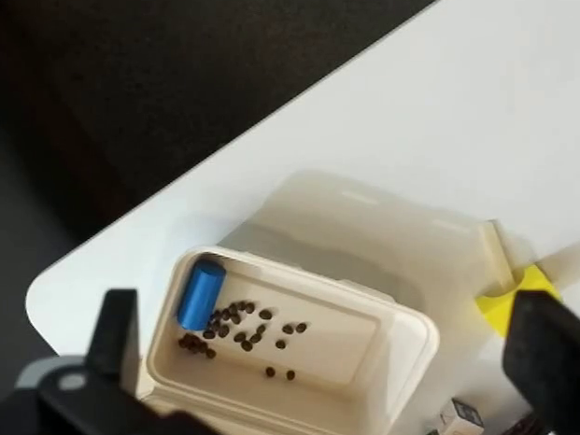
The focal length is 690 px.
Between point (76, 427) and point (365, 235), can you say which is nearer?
point (76, 427)

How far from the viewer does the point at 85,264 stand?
0.627 metres

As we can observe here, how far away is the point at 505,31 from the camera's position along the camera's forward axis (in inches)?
22.56

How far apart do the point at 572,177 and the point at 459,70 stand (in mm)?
136

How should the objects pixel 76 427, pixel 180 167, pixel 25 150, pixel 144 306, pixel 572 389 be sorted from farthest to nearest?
pixel 180 167 > pixel 25 150 > pixel 144 306 > pixel 572 389 > pixel 76 427

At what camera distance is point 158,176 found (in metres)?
1.400

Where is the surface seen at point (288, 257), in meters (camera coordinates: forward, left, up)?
(0.633, 0.003, -0.037)

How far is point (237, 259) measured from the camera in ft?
1.900

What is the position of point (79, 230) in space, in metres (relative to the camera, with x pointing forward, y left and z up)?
(0.892, 0.282, -0.016)

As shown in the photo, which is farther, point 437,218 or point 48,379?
point 437,218

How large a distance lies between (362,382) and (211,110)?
2.688 feet

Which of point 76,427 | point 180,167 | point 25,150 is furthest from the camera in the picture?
point 180,167

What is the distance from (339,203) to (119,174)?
2.899ft

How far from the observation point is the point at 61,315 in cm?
64.4

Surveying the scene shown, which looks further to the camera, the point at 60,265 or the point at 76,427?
the point at 60,265

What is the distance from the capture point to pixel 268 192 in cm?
61.1

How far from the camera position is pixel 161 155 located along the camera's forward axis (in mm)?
1388

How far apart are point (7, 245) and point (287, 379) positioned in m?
0.445

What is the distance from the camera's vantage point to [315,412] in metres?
0.647

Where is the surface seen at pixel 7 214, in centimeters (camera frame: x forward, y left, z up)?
(86.1, 37.0, 0.5)

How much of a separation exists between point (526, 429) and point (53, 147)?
67.0 cm

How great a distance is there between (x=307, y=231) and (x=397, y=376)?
0.154 m

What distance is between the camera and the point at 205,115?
1366mm
